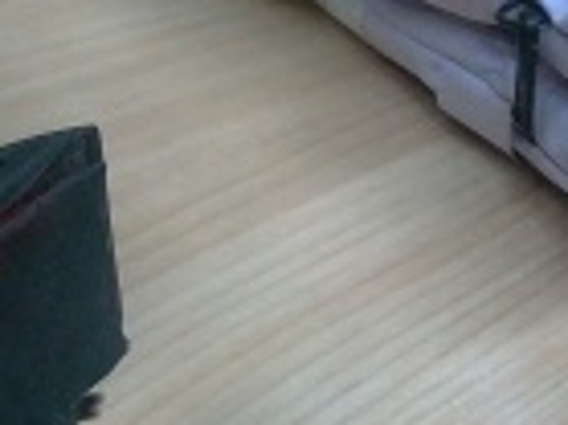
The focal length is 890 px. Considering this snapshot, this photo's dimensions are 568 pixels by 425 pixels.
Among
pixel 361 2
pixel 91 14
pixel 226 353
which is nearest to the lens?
pixel 226 353

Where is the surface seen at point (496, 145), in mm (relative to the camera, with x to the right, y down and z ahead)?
(52, -16, 213)

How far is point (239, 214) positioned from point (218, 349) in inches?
1.59

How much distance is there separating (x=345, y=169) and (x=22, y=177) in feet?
0.471

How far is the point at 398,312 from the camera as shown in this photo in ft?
0.591

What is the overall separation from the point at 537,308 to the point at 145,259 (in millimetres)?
84

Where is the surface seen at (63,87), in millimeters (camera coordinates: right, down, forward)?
(-60, -35, 262)

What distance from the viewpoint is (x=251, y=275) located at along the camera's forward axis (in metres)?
0.194

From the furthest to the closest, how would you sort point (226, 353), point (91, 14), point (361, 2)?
point (91, 14)
point (361, 2)
point (226, 353)

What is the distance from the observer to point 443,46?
0.717 ft

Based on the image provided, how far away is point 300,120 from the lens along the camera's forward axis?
0.237 m

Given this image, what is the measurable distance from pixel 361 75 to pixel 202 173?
0.193ft

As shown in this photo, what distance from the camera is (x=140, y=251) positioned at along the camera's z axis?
203 mm

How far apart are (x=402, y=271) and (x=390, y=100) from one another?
68mm

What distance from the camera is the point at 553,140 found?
0.177 meters

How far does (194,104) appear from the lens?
0.817 ft

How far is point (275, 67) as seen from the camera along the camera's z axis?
0.857 ft

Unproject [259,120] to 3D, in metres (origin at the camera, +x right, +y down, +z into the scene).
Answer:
(-0.006, -0.024, 0.239)

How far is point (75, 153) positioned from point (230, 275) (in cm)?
11.0

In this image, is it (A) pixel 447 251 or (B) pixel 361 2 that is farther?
(B) pixel 361 2

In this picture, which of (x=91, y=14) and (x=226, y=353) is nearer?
(x=226, y=353)

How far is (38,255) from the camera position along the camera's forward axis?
0.262 feet
